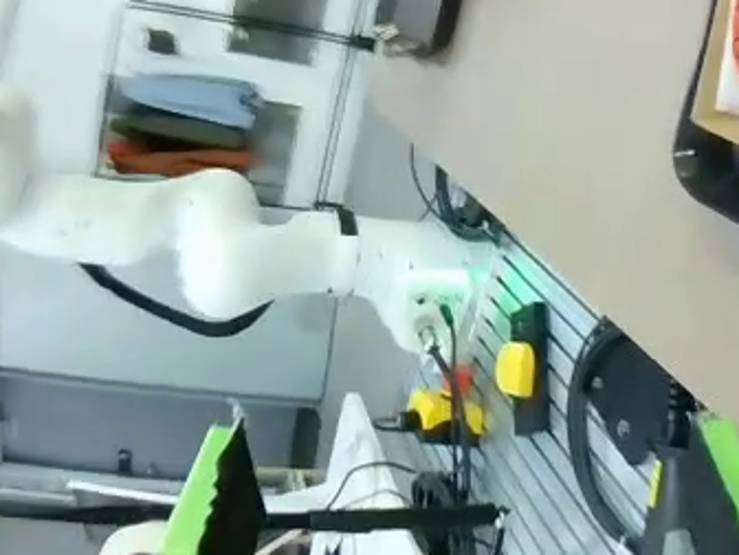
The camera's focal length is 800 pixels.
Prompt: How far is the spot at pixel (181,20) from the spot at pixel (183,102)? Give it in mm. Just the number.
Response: 455

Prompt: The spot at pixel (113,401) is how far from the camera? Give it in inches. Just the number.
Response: 192.8

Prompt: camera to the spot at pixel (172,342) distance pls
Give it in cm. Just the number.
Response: 483.9

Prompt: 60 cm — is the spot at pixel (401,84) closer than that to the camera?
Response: No.

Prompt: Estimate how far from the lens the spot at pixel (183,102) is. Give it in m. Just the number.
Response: 4.311

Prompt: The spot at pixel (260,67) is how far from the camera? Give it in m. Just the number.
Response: 4.399

